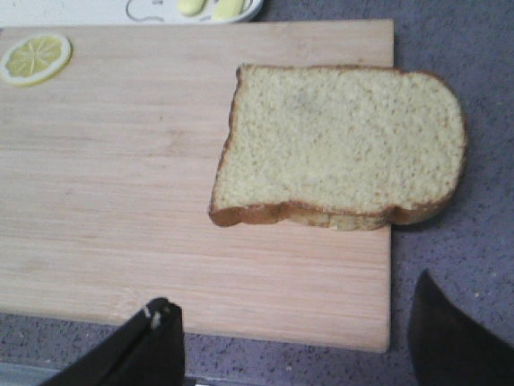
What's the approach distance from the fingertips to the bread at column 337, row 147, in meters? 0.154 m
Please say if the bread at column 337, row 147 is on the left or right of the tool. right
